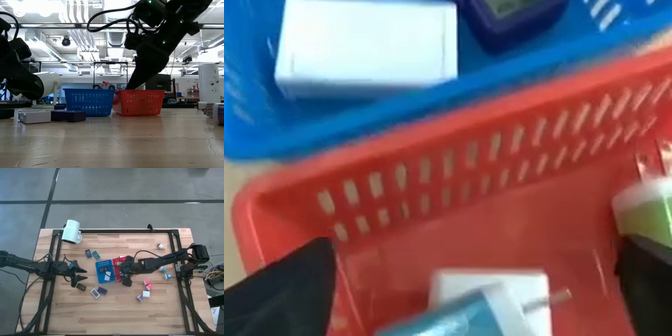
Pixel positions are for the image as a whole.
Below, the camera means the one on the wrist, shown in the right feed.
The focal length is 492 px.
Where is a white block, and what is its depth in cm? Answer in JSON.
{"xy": [365, 41], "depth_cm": 17.7}
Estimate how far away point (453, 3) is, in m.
0.199
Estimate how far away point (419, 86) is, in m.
0.173
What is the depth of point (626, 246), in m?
0.105
